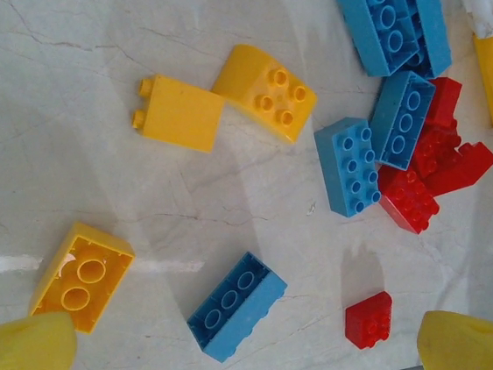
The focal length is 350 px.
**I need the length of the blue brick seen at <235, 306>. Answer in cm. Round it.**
It's 6 cm long.

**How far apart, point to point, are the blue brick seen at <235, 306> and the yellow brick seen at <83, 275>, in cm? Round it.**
Approximately 9 cm.

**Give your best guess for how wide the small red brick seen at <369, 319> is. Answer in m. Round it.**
It's about 0.04 m across.

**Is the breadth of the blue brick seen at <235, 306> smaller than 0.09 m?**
yes

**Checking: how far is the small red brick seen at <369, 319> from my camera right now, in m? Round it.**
About 0.29 m.

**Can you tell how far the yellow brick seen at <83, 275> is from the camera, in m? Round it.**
Roughly 0.17 m.

